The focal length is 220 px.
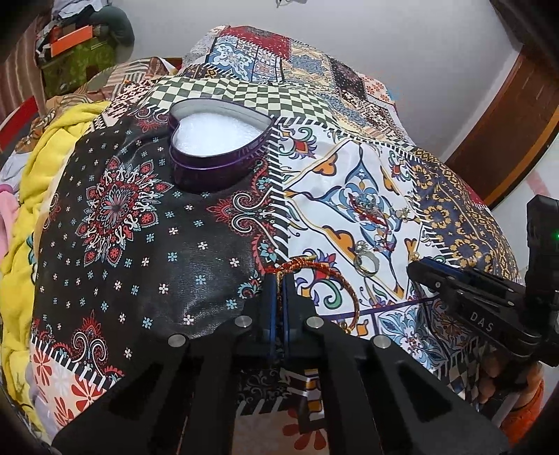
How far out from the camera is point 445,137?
157.1cm

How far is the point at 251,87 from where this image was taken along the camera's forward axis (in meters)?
0.26

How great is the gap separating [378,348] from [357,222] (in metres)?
0.14

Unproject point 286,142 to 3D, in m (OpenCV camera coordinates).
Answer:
(0.007, -0.088, 0.216)

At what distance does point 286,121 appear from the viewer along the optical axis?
222mm

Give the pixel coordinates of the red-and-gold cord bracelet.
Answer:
(335, 280)

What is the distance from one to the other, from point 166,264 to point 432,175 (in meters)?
0.36

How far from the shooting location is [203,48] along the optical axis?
0.40 meters

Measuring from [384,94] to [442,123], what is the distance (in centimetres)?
146.5

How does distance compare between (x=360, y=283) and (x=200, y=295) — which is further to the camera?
(x=360, y=283)

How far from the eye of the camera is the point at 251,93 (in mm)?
243

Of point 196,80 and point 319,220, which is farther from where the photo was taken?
point 196,80

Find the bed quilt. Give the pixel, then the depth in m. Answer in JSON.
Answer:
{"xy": [139, 265], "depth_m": 0.110}

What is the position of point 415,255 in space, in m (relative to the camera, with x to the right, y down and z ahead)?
(0.140, 0.031, 0.191)

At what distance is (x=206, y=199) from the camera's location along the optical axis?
0.512ft

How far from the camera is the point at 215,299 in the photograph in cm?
10.9

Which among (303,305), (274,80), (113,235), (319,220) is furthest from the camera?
(274,80)

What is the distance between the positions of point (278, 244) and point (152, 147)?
15.1cm

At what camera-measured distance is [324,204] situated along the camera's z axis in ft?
0.61
